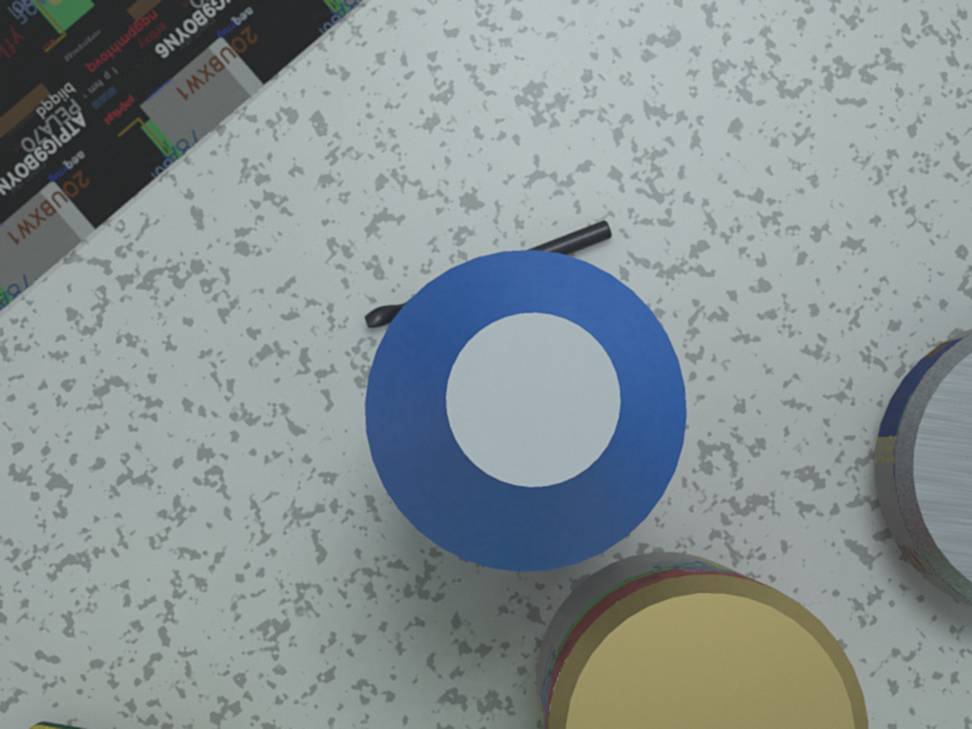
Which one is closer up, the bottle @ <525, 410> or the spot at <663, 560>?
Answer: bottle @ <525, 410>
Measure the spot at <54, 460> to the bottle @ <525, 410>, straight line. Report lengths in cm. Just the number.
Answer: 25.2
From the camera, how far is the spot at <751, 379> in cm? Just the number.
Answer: 52.4
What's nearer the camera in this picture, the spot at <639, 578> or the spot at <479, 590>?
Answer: spot at <639, 578>
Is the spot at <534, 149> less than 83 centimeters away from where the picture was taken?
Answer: Yep
